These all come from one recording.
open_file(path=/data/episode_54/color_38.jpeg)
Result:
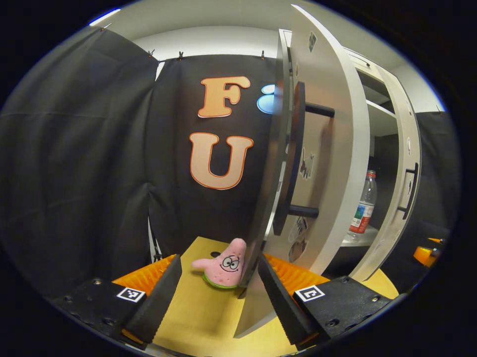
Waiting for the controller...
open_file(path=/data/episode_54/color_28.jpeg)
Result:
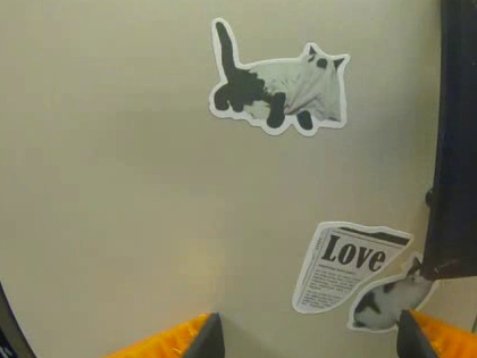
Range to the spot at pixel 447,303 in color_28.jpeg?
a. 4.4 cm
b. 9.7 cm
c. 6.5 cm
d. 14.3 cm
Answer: d
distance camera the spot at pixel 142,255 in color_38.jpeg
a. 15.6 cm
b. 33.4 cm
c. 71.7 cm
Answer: c
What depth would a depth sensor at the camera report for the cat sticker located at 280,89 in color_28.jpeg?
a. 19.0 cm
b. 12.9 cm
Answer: b
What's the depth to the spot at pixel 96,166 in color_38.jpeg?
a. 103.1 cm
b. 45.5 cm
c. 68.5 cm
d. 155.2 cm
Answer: b
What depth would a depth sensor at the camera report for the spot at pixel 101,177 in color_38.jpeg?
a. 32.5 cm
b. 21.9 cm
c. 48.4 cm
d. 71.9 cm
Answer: c
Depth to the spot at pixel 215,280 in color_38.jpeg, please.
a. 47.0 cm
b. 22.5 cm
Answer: a
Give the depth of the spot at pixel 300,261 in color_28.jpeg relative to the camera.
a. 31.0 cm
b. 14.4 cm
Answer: b
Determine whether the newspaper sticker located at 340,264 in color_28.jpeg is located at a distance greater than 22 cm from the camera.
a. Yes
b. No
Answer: b
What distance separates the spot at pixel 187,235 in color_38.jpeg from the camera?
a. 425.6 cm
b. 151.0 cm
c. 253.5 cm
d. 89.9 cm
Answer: d
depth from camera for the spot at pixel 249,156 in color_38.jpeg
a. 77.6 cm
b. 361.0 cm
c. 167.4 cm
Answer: a
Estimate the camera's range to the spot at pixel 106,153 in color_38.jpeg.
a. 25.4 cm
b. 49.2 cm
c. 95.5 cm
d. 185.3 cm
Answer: b
